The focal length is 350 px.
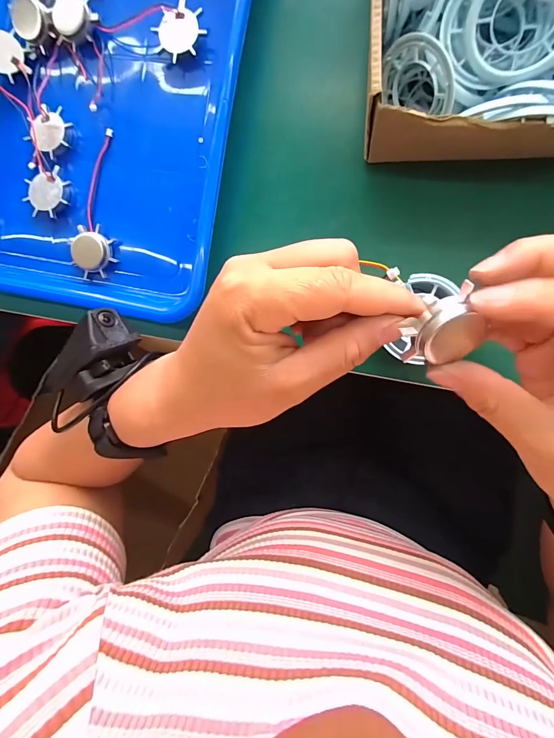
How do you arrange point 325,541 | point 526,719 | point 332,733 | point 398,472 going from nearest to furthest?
point 332,733 → point 526,719 → point 325,541 → point 398,472

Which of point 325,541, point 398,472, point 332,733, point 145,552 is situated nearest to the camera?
point 332,733

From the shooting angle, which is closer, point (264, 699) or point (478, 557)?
point (264, 699)

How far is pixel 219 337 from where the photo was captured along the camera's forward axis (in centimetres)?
14.6

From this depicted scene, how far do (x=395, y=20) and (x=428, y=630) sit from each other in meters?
0.359

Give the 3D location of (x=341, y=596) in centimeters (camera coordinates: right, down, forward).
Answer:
(3.9, 13.2, 21.3)

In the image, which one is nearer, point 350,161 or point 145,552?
point 350,161

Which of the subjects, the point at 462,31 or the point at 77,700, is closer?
the point at 77,700

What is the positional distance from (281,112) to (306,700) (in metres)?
0.383

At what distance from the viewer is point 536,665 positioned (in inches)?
7.79

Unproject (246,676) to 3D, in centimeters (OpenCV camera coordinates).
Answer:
(-1.3, 13.9, 17.0)

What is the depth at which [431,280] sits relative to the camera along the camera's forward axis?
0.679 feet

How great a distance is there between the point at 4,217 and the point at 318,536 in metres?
0.400

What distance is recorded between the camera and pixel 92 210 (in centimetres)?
29.6

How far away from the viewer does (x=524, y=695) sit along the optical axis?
0.595ft

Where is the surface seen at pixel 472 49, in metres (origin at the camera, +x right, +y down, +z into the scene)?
(0.112, -0.184, 0.180)

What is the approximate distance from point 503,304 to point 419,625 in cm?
18.6

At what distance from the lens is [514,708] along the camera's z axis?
17.4 centimetres

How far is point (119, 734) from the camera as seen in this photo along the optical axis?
0.491 ft

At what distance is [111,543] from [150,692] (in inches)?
4.86

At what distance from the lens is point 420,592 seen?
0.223 m

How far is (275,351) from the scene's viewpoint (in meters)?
0.153
